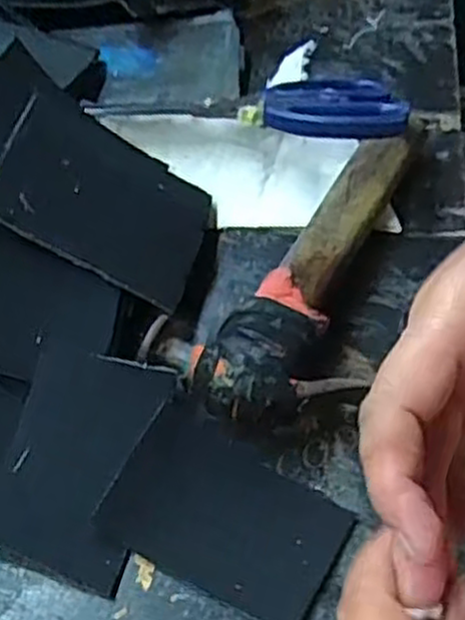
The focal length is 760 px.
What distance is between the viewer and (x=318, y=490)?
0.35 meters

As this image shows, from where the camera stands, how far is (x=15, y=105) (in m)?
0.42

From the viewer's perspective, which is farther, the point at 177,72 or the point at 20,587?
the point at 177,72

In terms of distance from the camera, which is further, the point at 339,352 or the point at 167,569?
the point at 339,352

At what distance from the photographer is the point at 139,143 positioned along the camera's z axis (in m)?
0.47

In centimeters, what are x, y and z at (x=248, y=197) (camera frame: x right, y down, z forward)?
(0.8, -6.3, 46.7)

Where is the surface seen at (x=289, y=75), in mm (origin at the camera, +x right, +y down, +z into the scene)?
(35, -147, 529)

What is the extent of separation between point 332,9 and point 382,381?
414mm

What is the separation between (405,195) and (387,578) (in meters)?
0.29

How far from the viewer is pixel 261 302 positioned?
0.37m

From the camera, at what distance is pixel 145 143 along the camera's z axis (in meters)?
0.47

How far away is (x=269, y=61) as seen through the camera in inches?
21.27

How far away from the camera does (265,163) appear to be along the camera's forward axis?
0.48m

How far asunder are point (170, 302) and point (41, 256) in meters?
0.07

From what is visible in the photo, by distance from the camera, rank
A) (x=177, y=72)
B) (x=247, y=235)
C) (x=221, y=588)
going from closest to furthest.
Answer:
(x=221, y=588), (x=247, y=235), (x=177, y=72)

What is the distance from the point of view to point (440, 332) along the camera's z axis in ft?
0.75

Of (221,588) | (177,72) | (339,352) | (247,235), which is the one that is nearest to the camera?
(221,588)

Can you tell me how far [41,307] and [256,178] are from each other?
159 millimetres

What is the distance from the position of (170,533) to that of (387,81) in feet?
1.08

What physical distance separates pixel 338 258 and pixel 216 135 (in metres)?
0.12

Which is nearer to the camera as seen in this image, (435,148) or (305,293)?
(305,293)

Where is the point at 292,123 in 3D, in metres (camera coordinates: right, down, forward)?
(0.031, -0.098, 0.444)

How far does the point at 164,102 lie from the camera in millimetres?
512
